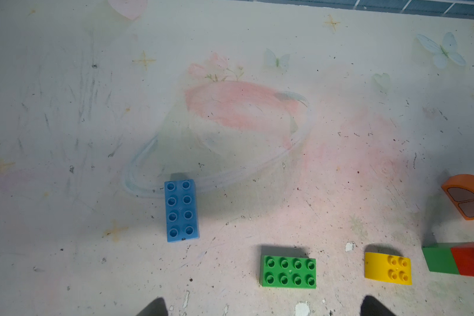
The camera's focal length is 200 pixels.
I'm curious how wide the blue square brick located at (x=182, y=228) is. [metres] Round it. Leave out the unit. 0.03
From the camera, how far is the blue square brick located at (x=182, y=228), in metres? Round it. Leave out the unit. 0.22
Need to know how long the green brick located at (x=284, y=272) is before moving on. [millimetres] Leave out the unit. 65
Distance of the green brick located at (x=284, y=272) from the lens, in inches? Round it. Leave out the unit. 9
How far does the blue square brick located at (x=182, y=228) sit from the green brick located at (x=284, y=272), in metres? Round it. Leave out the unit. 0.12
